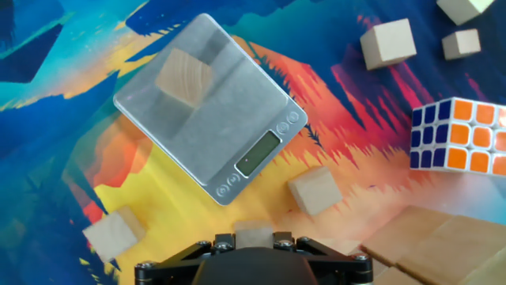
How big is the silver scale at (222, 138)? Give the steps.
Actual size ≈ 12.5 cm
Edges: (157, 55), (266, 164)
Size in the image = √((266 − 157)² + (164 − 55)²) = 154 px
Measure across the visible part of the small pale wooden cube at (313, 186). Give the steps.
Actual size ≈ 3.3 cm
Edges: (306, 172), (324, 209)
Size in the image = √((324 − 306)² + (209 − 172)²) = 41 px
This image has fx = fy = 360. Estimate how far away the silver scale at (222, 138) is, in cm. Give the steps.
Depth = focal length × actual size ÷ size in the image = 360 × 12.5 ÷ 154 = 29.2 cm
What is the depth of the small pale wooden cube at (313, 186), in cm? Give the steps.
Depth = focal length × actual size ÷ size in the image = 360 × 3.3 ÷ 41 = 29.0 cm
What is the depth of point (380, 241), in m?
0.299
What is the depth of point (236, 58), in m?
0.295
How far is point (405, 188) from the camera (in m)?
0.322
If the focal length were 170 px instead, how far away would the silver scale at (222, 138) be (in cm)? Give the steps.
Depth = focal length × actual size ÷ size in the image = 170 × 12.5 ÷ 154 = 13.8 cm
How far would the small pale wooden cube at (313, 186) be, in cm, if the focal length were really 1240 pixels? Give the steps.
Depth = focal length × actual size ÷ size in the image = 1240 × 3.3 ÷ 41 = 99.8 cm
